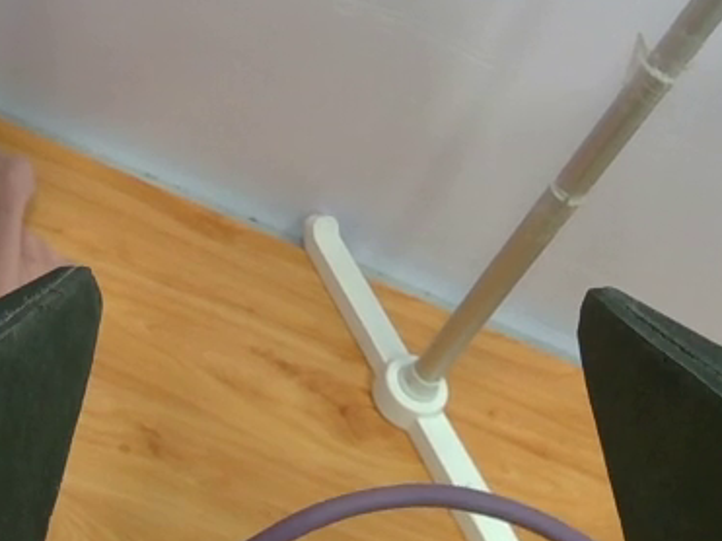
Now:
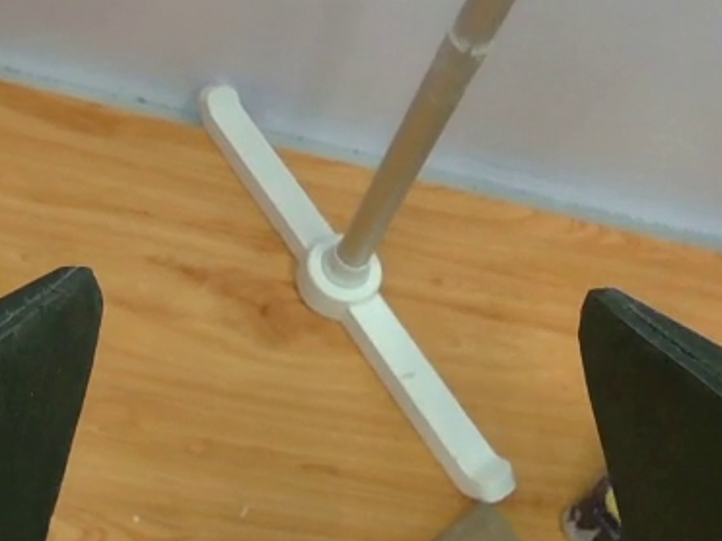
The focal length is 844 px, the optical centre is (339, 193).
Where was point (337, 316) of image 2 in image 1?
[405, 426]
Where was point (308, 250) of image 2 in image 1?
[387, 363]
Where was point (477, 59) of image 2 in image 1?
[571, 209]
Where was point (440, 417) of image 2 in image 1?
[490, 528]
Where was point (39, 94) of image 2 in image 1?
[174, 198]
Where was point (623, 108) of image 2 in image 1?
[667, 287]
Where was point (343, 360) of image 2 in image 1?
[406, 466]
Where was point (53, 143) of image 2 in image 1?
[181, 239]
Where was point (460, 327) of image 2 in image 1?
[508, 457]
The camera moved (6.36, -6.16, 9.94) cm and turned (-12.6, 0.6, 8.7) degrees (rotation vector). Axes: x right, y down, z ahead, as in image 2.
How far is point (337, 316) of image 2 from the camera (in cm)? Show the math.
In image 1: (405, 426)
Lens distortion: small
With the camera's turn undone = (405, 426) rotated by (12.6, -0.6, -8.7) degrees = (414, 224)
Parallax in y = 224 - 316 = -92 px
Pixels from centre = 224 - 193 = 31 px
Depth = (focal length · move down - pixels from centre · move ahead) / parallax = (844 · (-6.16) - 31 · 9.94) / (-92) = (-5199.04 - 308.14) / (-92) = -5507.18 / (-92) = 59.9 cm
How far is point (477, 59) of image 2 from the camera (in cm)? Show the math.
In image 1: (571, 209)
Lens distortion: small
With the camera's turn undone = (571, 209) rotated by (12.6, -0.6, -8.7) degrees = (553, -14)
Parallax in x = 553 - 477 = 76 px
Pixels from centre = 553 - 339 = 214 px
Depth = (focal length · move right - pixels from centre · move ahead) / parallax = (844 · 6.36 - 214 · 9.94) / 76 = (5367.84 - 2127.16) / 76 = 3240.68 / 76 = 42.6 cm
